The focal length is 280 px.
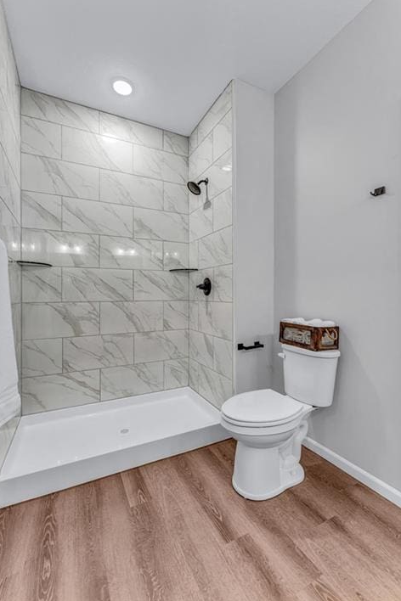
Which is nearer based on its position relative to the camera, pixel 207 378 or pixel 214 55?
pixel 214 55

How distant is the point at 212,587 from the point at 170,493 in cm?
53

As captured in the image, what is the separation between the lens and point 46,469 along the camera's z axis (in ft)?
5.01

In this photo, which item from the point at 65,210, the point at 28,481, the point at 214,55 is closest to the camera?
the point at 28,481

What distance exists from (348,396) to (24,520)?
1.78 m

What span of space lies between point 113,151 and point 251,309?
178cm

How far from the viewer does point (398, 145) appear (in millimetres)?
1385

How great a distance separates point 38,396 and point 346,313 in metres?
2.26

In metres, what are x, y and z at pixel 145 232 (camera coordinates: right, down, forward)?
(-0.50, -0.62, 2.56)

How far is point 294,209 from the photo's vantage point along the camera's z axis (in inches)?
79.1

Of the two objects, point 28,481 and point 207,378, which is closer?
point 28,481

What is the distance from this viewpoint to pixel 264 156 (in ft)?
7.10

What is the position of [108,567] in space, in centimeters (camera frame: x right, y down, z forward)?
(-36, 103, 111)

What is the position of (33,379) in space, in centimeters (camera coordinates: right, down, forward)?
(-128, 61, 217)

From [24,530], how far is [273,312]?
1.90 m

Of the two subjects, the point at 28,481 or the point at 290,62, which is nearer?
the point at 28,481

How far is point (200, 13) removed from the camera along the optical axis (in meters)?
1.56

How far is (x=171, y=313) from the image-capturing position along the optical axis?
269cm

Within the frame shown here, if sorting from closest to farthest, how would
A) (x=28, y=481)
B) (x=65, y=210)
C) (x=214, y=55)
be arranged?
1. (x=28, y=481)
2. (x=214, y=55)
3. (x=65, y=210)

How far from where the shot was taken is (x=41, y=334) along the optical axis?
86.1 inches

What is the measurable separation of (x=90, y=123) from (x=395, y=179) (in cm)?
226

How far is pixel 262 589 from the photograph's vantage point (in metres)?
1.03

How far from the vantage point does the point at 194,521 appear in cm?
134
